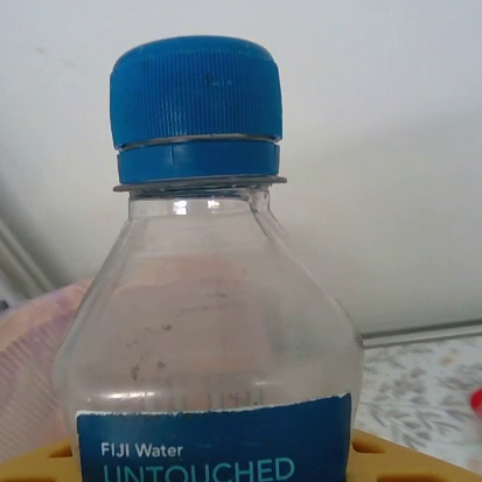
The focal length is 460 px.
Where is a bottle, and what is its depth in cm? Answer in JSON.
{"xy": [208, 364], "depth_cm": 6.0}
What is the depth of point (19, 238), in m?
0.589
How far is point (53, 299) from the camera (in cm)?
41.7
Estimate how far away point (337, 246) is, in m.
0.552
